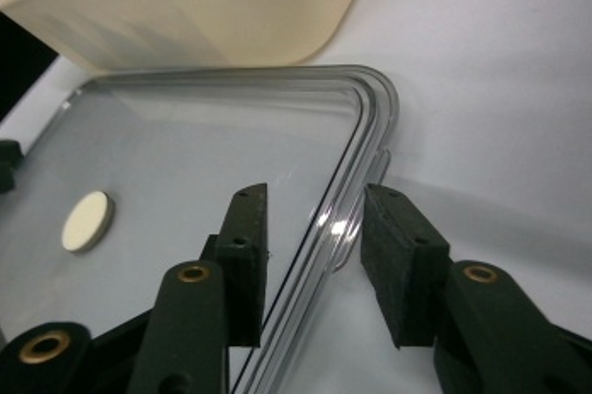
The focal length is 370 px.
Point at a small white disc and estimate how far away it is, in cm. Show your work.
Location: (91, 213)
Edges: (72, 252), (102, 193)
Size in pixels = √((102 − 72)² + (252 − 193)²) = 66 px
Real size ≈ 3.4 cm
Depth = focal length × real size / size in pixels = 370 × 3.4 / 66 = 19.1 cm
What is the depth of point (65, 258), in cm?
20.0
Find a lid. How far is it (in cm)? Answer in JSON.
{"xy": [164, 140], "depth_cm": 20.8}
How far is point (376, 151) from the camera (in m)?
0.13
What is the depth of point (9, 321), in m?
0.20
